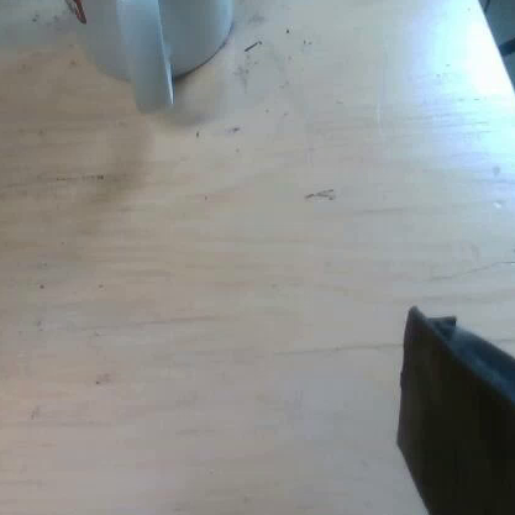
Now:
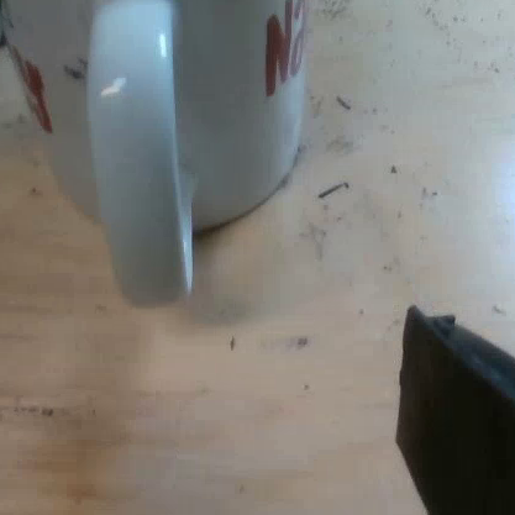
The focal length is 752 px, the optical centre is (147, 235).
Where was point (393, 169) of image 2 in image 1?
[287, 31]
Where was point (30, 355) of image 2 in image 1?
[85, 151]
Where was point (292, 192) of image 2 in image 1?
[228, 49]
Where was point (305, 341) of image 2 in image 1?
[238, 128]
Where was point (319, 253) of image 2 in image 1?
[244, 83]
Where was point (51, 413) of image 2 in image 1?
[102, 177]
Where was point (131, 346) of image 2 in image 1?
[142, 141]
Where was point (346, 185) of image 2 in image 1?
[260, 43]
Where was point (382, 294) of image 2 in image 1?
[279, 100]
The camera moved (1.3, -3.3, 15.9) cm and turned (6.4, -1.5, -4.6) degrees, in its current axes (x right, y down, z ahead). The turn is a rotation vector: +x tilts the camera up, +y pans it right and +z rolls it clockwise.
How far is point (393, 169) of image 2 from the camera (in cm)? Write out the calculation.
In image 1: (287, 31)
Lens distortion: small
With the camera's turn undone = (287, 31) rotated by (-6.4, 1.5, 4.6) degrees = (316, 130)
Shift in x = 316 - 393 = -77 px
Pixels from centre = 316 - 147 = 169 px
Depth = (focal length · move right - pixels from centre · move ahead) / shift = (752 · 1.3 - 169 · 15.9) / (-77) = (977.6 - 2687.1) / (-77) = -1709.5 / (-77) = 22.2 cm
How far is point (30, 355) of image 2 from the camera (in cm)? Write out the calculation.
In image 1: (85, 151)
Lens distortion: small
With the camera's turn undone = (85, 151) rotated by (-6.4, 1.5, 4.6) degrees = (109, 231)
Shift in y = 231 - 355 = -124 px
Pixels from centre = 231 - 235 = -4 px
Depth = (focal length · move down - pixels from centre · move ahead) / shift = (752 · (-3.3) - (-4) · 15.9) / (-124) = (-2481.6 - (-63.6)) / (-124) = -2418 / (-124) = 19.5 cm
